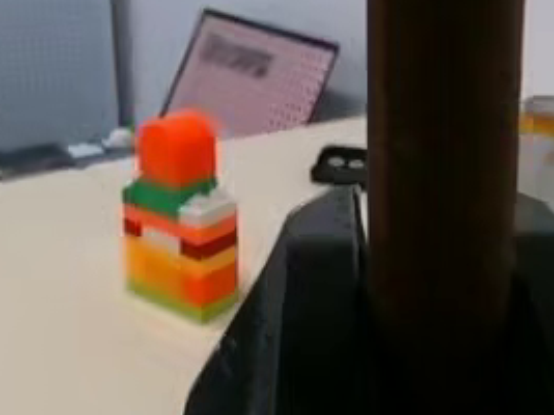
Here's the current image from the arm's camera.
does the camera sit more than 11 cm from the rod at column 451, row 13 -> no
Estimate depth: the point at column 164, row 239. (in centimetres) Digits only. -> 45.2
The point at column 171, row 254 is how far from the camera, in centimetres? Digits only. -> 45.2
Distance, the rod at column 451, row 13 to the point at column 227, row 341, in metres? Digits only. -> 0.033
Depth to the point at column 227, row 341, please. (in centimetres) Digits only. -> 7.0
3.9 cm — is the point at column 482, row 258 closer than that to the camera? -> no
